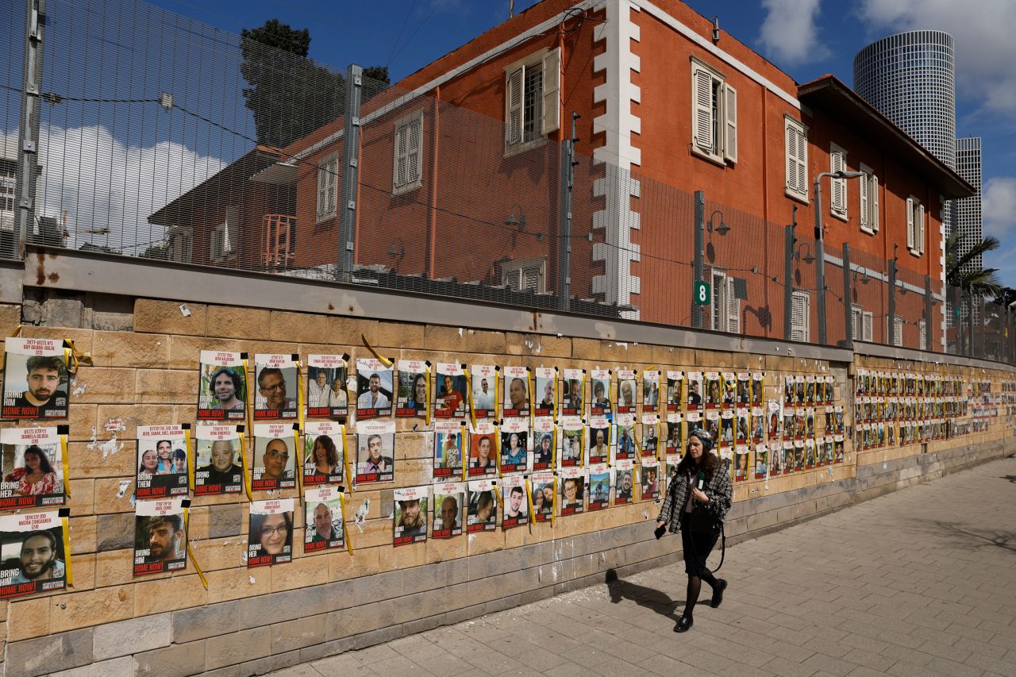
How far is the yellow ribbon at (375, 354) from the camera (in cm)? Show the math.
Opposite edges: (360, 337), (392, 365)
Physical size ≈ 31.4 cm
Size in pixels = √((392 − 360)² + (365 − 337)²) = 43 px
Focal length ≈ 730 px
Depth = focal length × physical size ÷ size in pixels = 730 × 31.4 ÷ 43 = 533.1 cm
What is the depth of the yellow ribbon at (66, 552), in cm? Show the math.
Opposite edges: (64, 509), (67, 586)
Physical size ≈ 42.0 cm
Size in pixels = √((67 − 64)² + (586 − 509)²) = 77 px
Depth = focal length × physical size ÷ size in pixels = 730 × 42.0 ÷ 77 = 398.2 cm
